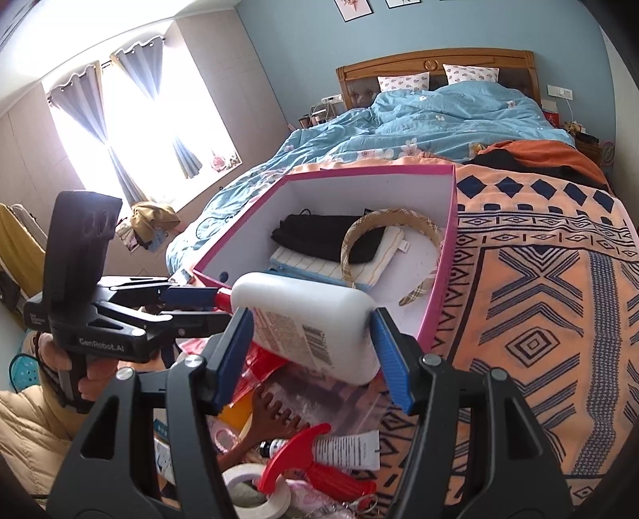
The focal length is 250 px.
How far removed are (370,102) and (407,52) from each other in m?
0.605

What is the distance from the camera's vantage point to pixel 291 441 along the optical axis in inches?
5.78

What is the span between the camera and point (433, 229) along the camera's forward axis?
30.0 cm

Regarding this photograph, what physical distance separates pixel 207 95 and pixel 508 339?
2713 millimetres

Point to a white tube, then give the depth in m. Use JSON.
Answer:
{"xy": [348, 451], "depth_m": 0.143}

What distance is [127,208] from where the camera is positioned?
6.081 ft

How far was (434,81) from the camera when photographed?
135.8cm

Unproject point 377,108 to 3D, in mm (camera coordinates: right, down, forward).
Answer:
(476, -1001, 1482)

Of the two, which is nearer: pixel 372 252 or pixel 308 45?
pixel 372 252

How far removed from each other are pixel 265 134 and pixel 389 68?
1.529 metres

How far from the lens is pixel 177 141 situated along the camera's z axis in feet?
6.728

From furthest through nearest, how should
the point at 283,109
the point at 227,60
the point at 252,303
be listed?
the point at 283,109, the point at 227,60, the point at 252,303

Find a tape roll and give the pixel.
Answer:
(256, 491)

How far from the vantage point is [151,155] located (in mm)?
1915

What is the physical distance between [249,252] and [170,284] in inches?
7.36

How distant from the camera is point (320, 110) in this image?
2.210m

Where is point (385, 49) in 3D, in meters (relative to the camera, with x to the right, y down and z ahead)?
(0.635, -1.688, 1.480)

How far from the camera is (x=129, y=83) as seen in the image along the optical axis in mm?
1481

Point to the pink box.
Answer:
(449, 256)
